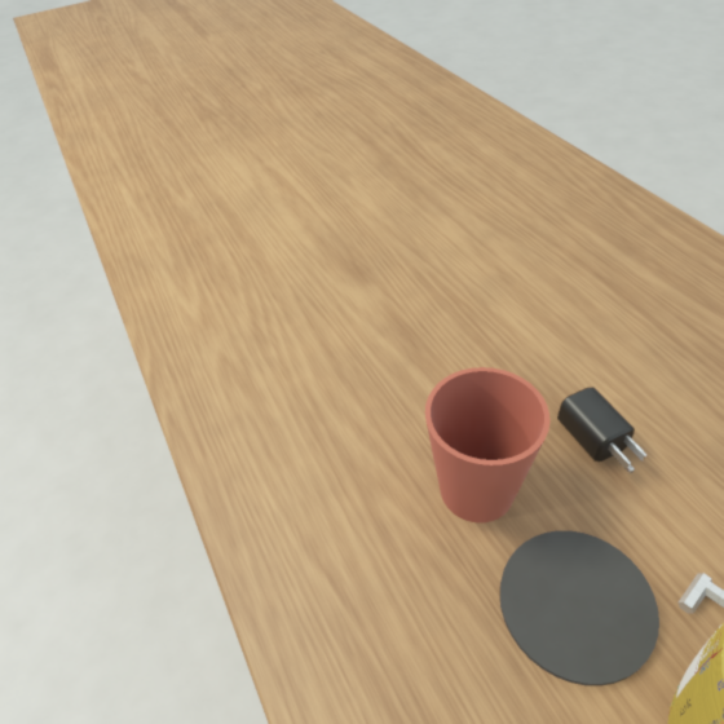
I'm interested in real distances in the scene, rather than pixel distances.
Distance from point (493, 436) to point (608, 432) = 7.4 centimetres
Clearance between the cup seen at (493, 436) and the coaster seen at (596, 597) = 2.2 centimetres
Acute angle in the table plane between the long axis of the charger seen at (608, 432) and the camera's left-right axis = 65°
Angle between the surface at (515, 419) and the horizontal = 83°
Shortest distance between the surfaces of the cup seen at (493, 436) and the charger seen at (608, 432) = 5.1 centimetres
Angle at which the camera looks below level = 47°
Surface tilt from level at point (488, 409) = 83°
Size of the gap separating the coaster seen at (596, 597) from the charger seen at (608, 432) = 4.9 centimetres
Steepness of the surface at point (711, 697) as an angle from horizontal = 89°
